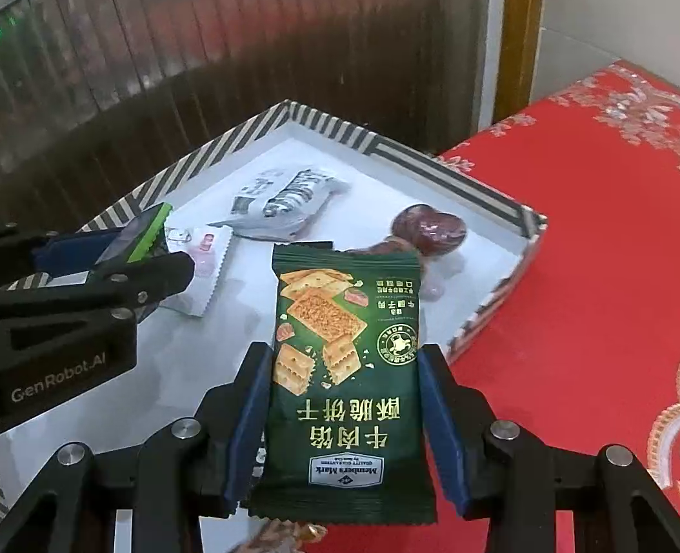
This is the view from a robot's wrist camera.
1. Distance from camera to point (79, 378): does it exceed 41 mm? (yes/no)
yes
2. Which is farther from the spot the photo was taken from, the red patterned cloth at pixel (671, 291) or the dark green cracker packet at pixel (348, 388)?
red patterned cloth
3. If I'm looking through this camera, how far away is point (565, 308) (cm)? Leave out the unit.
20
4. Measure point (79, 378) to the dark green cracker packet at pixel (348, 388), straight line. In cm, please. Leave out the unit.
8
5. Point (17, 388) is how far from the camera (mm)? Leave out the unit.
71
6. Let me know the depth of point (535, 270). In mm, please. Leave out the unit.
218
